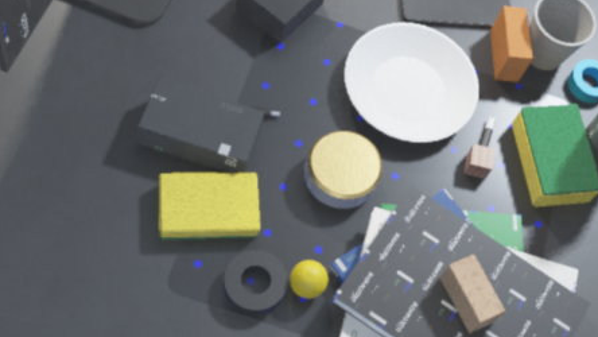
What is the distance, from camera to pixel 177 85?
1.09 meters

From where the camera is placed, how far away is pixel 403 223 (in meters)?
1.04

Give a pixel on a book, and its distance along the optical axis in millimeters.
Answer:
(434, 325), 998 millimeters

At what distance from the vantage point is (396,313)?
1.00 meters

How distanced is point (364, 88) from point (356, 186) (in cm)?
14.6

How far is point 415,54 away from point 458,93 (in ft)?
0.24

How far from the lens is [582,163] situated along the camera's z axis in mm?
1126

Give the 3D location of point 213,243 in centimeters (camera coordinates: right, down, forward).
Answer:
(-9.2, 8.1, 106.3)

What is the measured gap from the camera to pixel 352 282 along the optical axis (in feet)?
3.30

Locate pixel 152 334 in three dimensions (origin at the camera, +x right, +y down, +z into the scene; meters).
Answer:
(-0.149, 0.170, 1.011)

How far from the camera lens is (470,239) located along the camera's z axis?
1047 millimetres

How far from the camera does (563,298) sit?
1.03 metres

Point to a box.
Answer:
[511, 43]

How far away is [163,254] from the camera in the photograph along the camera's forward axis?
1.05 metres
